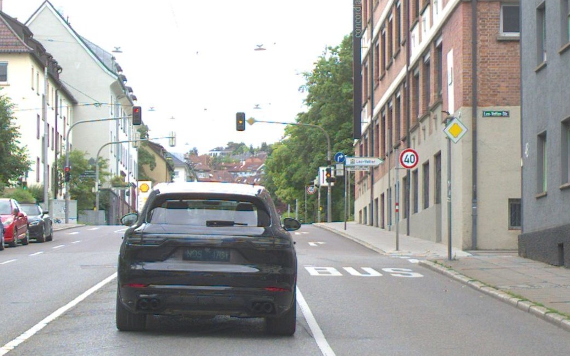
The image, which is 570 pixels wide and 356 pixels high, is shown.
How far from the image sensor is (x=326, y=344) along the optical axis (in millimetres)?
19869

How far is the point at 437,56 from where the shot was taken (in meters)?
65.9

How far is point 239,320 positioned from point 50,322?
126 inches

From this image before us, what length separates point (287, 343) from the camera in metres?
20.0

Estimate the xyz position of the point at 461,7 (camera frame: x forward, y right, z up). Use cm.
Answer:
(5837, 546, 524)

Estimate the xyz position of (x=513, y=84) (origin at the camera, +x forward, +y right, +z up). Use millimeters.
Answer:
(53193, 6418, 2611)

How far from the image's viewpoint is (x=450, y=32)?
61646 mm

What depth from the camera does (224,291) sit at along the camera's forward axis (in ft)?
63.8

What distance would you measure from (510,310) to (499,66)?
27.1m

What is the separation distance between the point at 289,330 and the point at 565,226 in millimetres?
18945

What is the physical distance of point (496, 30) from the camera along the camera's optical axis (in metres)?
53.3

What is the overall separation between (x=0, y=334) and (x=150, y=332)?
167 cm

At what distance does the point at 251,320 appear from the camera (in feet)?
64.9

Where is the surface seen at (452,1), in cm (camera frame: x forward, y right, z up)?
(6011, 533, 558)

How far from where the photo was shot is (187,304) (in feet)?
64.0

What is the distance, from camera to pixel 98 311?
24.2 metres
